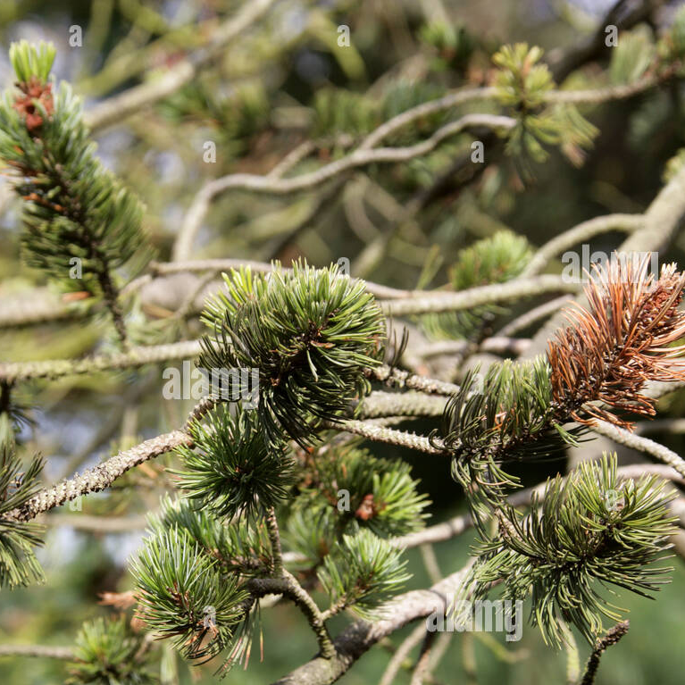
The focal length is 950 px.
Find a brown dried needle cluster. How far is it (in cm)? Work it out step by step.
Position in the image: (624, 342)
Opposite edges: (563, 420), (679, 272)
Size in pixels = sqrt((679 - 563)**2 + (420 - 272)**2) = 188 px
True size ~ 8.5 cm
Distance from the camera = focal length * true size / size in pixels = 950 * 8.5 / 188 = 43.0 cm
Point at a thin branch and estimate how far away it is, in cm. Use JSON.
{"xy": [300, 684], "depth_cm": 51.3}
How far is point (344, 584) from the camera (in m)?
0.53
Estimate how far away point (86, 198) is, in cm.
59.1
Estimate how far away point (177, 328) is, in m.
0.72
